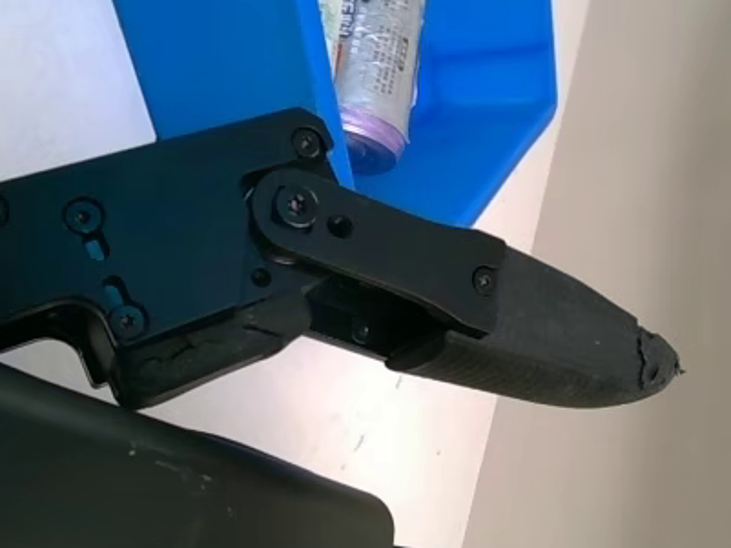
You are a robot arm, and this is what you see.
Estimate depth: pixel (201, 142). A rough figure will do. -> About 8 centimetres.
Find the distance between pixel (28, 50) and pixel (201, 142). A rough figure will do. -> About 17 centimetres.
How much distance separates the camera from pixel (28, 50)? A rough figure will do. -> About 21 centimetres.
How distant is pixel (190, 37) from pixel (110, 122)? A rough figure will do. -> About 4 centimetres.
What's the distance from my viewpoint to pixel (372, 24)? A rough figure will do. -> About 31 centimetres.
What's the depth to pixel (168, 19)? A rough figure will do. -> About 23 centimetres.
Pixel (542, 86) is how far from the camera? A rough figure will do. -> About 40 centimetres.
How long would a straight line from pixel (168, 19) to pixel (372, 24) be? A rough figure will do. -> About 11 centimetres.
